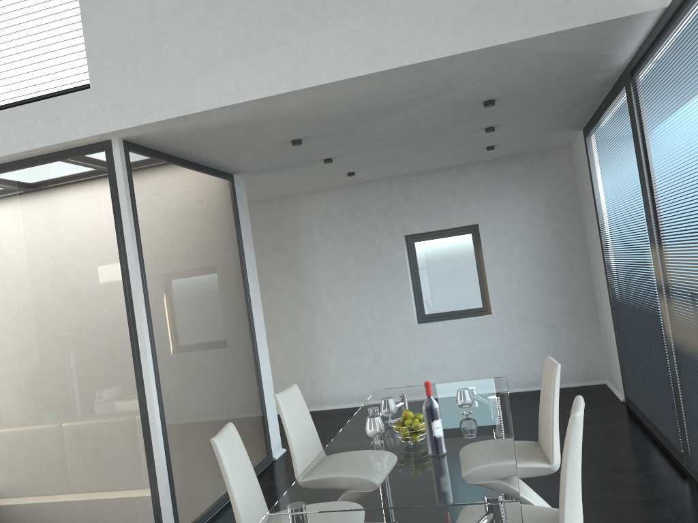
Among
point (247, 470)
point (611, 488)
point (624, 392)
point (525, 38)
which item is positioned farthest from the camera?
point (624, 392)

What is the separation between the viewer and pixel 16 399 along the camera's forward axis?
4.15 m

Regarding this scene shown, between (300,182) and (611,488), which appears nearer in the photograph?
(611,488)

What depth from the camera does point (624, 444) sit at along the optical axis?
4.68 m

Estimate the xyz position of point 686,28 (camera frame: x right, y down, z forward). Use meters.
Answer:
(1.60, -1.10, 2.87)

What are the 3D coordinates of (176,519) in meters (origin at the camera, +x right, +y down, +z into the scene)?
(-1.13, 1.69, 3.96)

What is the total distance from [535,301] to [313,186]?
289 centimetres

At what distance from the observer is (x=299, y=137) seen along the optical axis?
183 inches

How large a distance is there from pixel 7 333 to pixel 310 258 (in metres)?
3.92

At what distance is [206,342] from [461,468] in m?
2.74

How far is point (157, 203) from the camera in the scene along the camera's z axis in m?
4.32

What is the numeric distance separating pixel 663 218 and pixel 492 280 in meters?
3.44

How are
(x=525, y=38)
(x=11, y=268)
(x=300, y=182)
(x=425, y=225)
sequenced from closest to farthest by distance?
(x=525, y=38), (x=11, y=268), (x=300, y=182), (x=425, y=225)

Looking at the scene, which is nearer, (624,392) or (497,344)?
(624,392)

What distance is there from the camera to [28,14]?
4067 mm

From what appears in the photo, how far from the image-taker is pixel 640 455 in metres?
4.38

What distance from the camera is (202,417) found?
14.7ft

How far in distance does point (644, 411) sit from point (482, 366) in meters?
2.21

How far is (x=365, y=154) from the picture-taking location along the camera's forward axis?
5637mm

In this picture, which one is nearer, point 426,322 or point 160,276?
point 160,276

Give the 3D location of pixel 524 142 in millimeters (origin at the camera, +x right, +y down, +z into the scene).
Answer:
(1806, -1224, 6219)

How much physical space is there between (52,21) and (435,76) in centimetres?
261

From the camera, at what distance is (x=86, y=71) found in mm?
4018
